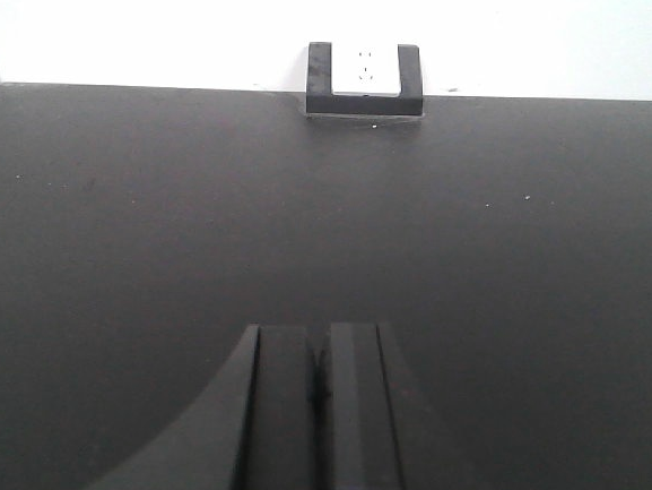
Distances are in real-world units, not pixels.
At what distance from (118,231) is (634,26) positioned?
0.70 m

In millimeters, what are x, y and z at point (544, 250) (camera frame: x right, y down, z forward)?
(171, 4, 442)

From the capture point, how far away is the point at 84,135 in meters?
0.61

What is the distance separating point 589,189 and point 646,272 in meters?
0.14

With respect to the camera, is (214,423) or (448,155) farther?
(448,155)

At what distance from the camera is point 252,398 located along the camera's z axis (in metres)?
0.09

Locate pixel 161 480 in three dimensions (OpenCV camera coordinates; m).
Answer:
(-0.021, 0.030, 0.072)

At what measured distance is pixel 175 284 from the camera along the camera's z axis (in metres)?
0.39

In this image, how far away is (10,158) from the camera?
54.9cm

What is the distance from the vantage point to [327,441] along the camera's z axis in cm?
8.6

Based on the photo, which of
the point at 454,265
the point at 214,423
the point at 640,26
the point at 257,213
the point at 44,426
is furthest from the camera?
the point at 640,26

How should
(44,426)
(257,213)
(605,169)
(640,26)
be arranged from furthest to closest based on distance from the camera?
(640,26)
(605,169)
(257,213)
(44,426)

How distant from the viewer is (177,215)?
0.47 meters

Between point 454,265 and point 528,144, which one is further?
point 528,144

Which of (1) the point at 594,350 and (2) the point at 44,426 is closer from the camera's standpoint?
(2) the point at 44,426

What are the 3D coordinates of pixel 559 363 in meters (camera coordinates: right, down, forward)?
(0.136, 0.069, 0.332)

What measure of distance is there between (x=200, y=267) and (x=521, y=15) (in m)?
0.57

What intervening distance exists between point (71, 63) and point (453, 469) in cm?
80.6

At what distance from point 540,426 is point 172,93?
629 mm

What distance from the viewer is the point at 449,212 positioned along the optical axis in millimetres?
492

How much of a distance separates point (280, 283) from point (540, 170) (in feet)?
1.09

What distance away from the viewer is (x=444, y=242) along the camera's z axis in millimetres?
447

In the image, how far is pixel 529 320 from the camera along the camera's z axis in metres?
0.36
